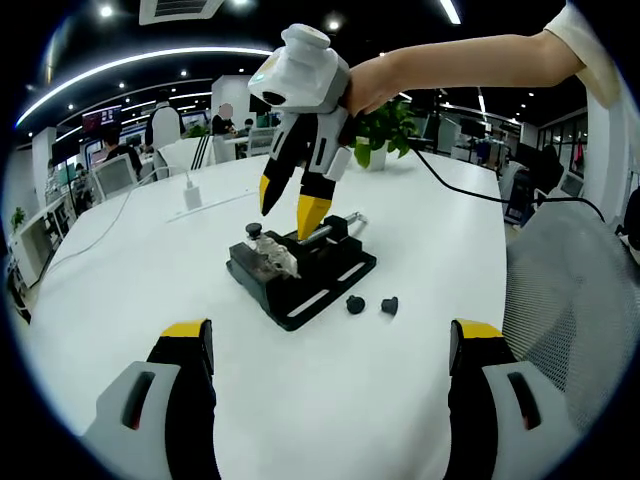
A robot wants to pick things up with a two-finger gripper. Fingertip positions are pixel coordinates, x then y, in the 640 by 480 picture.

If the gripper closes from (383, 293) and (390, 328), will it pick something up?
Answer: Yes

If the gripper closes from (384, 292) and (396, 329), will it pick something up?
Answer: Yes

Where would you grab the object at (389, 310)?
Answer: [[377, 320], [399, 296]]

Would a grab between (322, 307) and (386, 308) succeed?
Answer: No

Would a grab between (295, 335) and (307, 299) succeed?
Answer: No

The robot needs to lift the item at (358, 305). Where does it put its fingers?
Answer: [[335, 299], [374, 314]]

